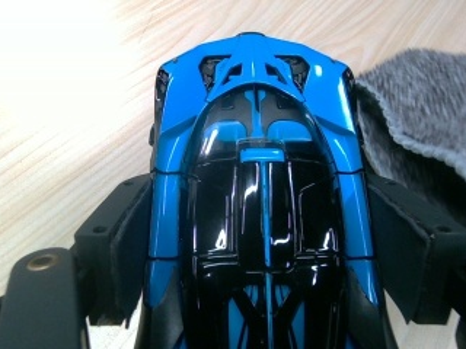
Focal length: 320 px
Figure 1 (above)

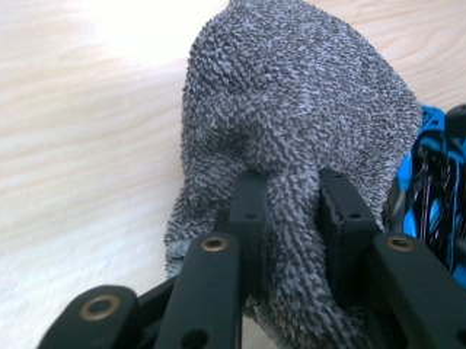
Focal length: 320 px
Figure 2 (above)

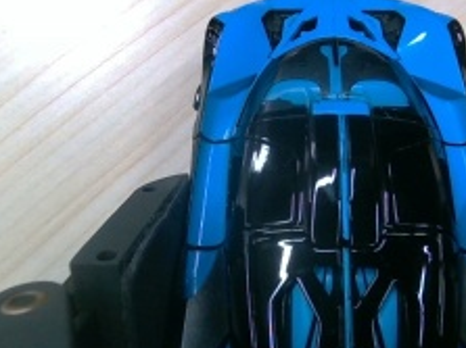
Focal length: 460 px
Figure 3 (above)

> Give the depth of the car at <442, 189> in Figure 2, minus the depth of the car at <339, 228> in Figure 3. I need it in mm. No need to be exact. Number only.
98
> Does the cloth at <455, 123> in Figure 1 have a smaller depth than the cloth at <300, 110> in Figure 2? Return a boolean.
False
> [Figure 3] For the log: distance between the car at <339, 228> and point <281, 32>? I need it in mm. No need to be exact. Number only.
45
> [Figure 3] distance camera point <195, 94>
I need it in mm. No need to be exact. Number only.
154
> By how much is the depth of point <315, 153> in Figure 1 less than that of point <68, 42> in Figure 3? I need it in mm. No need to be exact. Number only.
87
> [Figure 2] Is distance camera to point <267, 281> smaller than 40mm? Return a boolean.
False
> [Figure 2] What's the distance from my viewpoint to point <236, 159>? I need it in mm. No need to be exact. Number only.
87
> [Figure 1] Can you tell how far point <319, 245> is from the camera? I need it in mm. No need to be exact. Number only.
80
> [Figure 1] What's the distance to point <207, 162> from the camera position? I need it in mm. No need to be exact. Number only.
86
